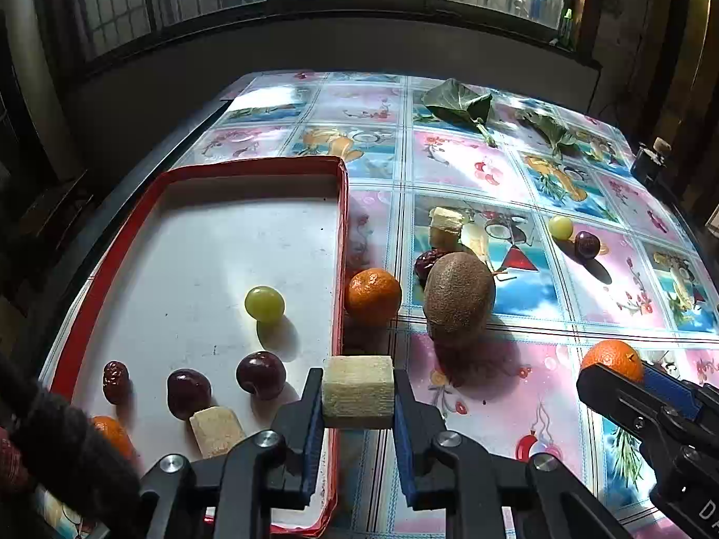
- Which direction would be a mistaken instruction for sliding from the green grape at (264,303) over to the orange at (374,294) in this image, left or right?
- Left
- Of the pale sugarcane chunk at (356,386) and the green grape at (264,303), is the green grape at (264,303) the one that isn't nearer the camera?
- Yes
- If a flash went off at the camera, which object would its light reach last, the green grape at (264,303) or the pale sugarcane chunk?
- The green grape
